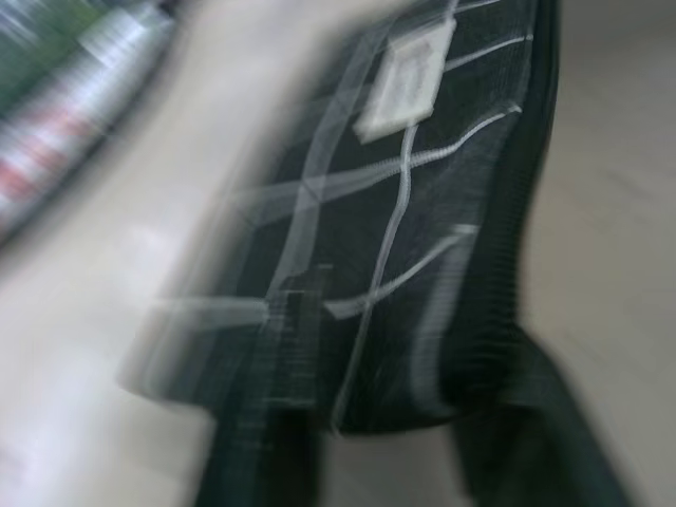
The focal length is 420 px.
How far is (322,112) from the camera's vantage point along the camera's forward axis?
7.01 inches

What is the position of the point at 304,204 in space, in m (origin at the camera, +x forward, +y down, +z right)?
(0.146, -0.018, -0.012)

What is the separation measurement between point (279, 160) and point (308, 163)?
24mm

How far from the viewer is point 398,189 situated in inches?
4.74

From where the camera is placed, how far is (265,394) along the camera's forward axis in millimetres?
60

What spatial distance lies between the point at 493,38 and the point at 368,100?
0.160 feet

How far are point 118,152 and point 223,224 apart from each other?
196 millimetres

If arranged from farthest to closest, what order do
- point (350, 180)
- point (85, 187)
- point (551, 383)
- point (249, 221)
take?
point (85, 187) → point (249, 221) → point (350, 180) → point (551, 383)

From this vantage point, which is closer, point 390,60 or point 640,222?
point 640,222

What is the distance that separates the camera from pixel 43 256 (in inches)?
10.90

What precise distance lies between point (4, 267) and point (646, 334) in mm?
359

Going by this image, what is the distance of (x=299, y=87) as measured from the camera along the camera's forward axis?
8.55 inches

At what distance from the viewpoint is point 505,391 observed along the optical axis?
6.3cm

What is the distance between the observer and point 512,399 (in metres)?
0.062

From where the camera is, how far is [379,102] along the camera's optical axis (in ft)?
0.511

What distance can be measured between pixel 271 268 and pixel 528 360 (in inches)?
3.58

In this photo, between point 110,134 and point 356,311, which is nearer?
point 356,311

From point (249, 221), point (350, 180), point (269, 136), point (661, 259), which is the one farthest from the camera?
point (269, 136)

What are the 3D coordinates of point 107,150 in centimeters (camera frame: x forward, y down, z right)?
(32.9, -8.4, -18.5)

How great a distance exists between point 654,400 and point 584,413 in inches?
1.21

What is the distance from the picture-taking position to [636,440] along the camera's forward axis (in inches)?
3.11

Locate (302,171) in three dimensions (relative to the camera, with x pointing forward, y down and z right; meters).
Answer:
(0.160, -0.032, -0.014)

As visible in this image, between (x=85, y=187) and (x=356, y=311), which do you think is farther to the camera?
(x=85, y=187)
